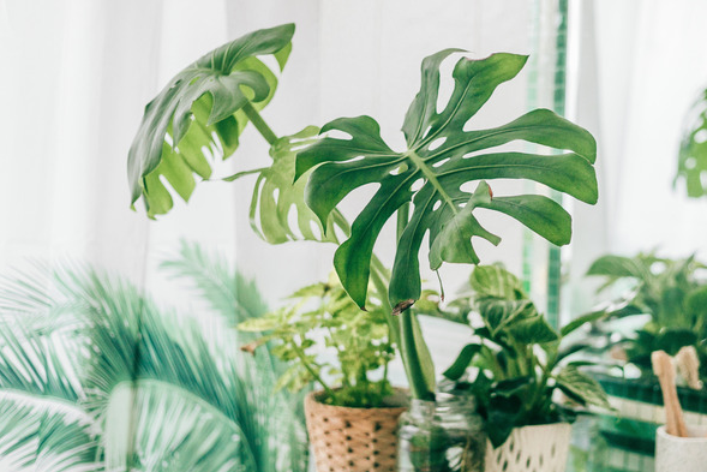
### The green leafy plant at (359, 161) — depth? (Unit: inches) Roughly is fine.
~48 in

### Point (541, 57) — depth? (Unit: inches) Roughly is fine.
~62 in

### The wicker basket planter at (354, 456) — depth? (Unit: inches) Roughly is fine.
~55 in

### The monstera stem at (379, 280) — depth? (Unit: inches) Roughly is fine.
~52 in

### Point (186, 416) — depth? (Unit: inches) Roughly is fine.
~59 in

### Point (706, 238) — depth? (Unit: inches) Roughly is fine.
~59 in

